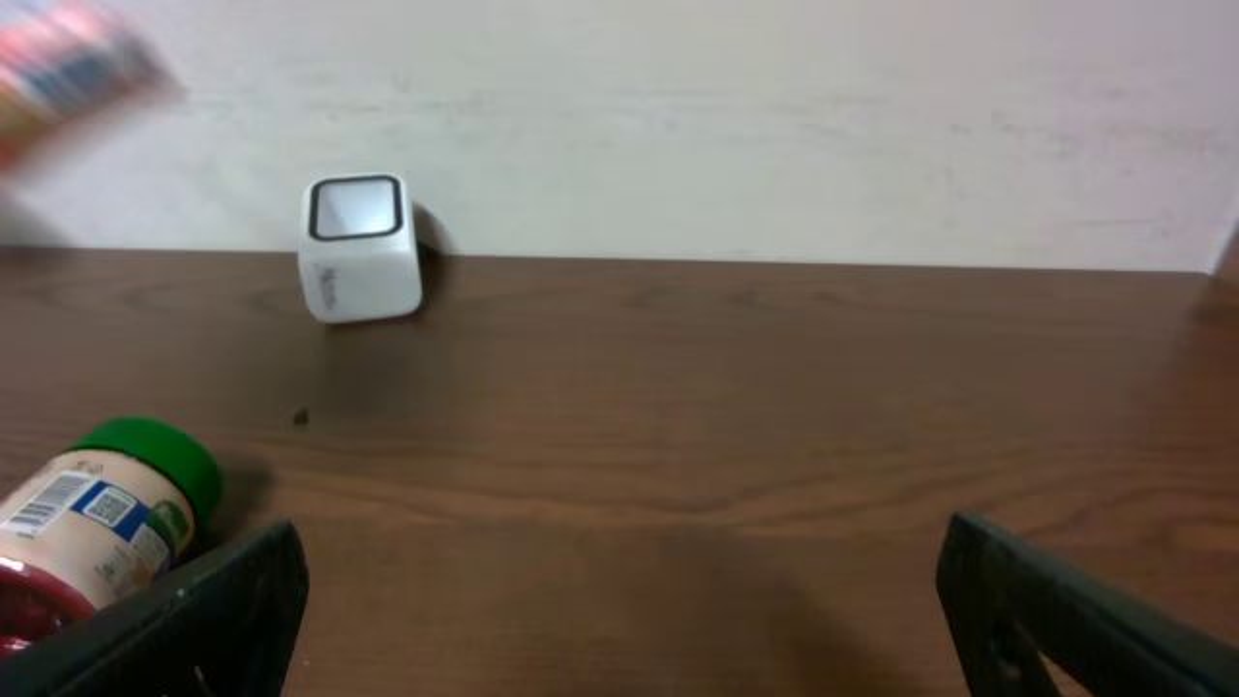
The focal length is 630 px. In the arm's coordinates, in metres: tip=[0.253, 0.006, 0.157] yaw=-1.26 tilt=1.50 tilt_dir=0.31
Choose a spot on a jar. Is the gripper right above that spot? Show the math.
Jar: pixel (105, 515)
Where the gripper would land: below the picture
Gap right in the picture ≈ -0.200 m
Gap up in the picture ≈ 0.113 m
Picture right, in the arm's axes = (cos(yaw), sin(yaw)) = (cos(-1.26), sin(-1.26)) = (0.306, -0.952)
Picture up, in the arm's axes = (-sin(yaw), cos(yaw)) = (0.952, 0.306)
Move = gap right × picture right + gap up × picture up = -0.200 × (0.306, -0.952) + 0.113 × (0.952, 0.306) = (0.046, 0.225) m
Target = tip + move = (0.253, 0.006) + (0.046, 0.225) = (0.299, 0.231) m
Distance to move = √(0.046² + 0.225²) = 0.230 m
Lined up (within 0.02 m)? 0.230 ≥ 0.02, so no
